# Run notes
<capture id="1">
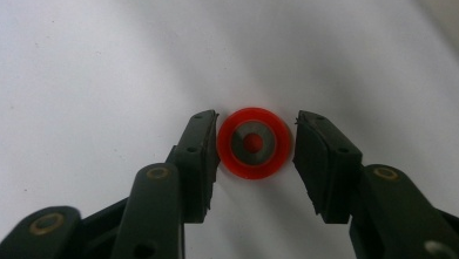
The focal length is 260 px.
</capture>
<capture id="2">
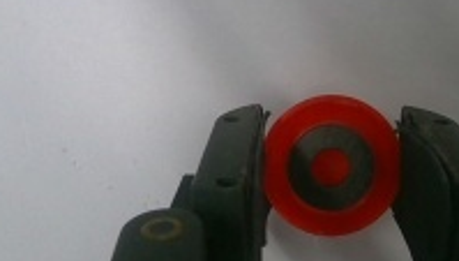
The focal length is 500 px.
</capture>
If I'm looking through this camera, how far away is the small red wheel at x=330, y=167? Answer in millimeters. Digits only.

89

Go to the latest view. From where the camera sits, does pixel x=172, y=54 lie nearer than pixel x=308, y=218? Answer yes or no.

no

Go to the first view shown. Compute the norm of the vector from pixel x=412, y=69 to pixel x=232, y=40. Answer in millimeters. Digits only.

80

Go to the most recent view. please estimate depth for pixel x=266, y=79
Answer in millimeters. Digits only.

122

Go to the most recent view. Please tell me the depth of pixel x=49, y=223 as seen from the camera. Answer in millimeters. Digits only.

125

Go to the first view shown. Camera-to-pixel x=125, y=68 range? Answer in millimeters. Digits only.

115

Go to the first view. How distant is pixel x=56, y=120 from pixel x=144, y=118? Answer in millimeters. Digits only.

40

